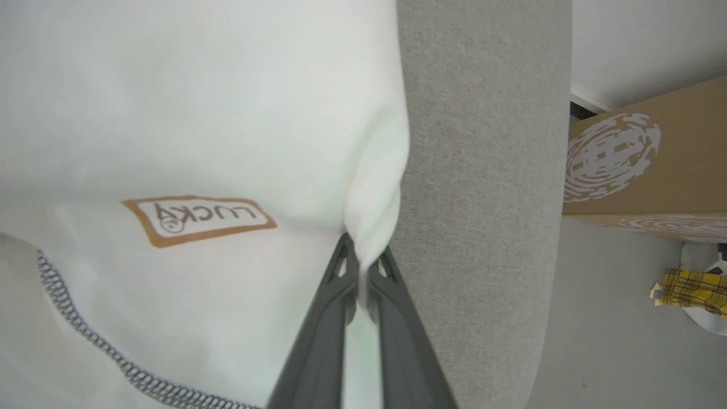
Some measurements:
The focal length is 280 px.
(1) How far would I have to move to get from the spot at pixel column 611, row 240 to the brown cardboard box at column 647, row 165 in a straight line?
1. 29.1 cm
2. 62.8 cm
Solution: 1
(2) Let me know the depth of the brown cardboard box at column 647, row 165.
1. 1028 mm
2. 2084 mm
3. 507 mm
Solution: 3
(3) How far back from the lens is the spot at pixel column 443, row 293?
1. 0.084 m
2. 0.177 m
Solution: 2
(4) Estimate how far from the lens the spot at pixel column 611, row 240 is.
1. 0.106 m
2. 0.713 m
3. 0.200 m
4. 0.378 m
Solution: 2
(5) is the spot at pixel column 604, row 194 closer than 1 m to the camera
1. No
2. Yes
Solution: 2
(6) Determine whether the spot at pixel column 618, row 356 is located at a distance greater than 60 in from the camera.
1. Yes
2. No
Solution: 2
